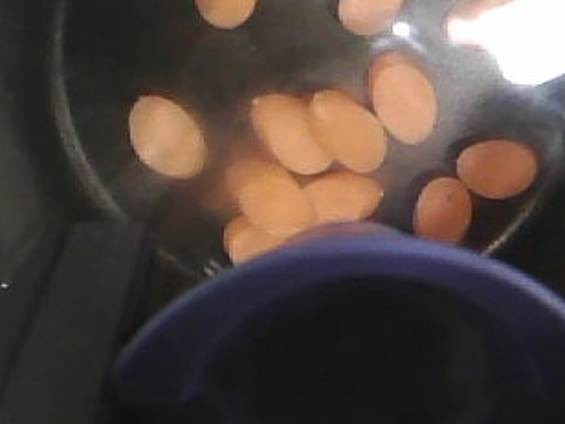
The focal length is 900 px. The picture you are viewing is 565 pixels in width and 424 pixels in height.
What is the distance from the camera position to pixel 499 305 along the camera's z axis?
90mm

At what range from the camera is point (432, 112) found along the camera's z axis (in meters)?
0.248

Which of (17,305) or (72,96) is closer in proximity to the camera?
(17,305)

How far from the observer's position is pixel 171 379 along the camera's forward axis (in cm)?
9.4

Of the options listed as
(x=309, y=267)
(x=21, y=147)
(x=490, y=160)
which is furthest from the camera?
(x=490, y=160)

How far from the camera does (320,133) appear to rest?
0.246 meters

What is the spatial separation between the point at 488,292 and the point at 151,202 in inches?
6.84

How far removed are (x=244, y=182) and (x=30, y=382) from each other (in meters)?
0.164

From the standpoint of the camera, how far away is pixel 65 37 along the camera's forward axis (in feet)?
0.782

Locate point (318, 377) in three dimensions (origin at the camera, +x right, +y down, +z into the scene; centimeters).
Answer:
(0.4, 1.7, 9.6)

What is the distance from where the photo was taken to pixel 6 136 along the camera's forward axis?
0.231 metres

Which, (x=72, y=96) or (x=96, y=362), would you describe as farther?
(x=72, y=96)

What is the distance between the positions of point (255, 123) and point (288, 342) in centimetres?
15.6

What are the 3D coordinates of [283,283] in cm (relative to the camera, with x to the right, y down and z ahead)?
(0.0, 0.7, 8.9)

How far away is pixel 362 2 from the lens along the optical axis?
0.240m

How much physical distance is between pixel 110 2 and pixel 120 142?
3.8cm

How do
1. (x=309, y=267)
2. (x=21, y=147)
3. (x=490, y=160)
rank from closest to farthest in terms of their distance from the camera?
(x=309, y=267) → (x=21, y=147) → (x=490, y=160)

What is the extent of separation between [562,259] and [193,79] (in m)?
0.114

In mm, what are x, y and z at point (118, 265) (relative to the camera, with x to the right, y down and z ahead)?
(-18, 6, 103)

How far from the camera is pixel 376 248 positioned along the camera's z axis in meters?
0.086

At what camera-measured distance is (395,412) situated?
3.75 inches

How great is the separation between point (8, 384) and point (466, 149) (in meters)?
0.186
